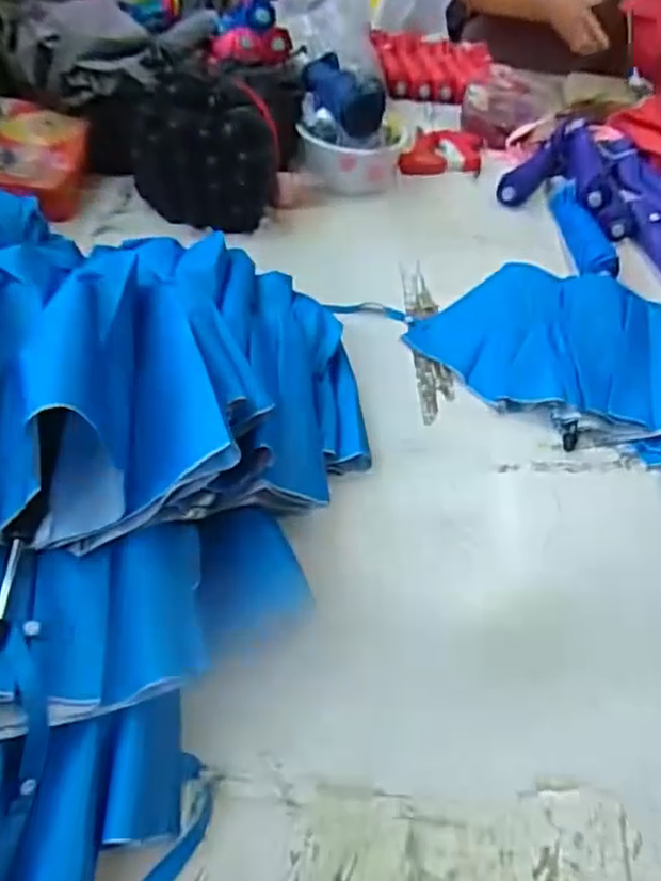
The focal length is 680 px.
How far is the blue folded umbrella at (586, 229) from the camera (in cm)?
108.3
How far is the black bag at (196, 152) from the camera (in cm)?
98.2
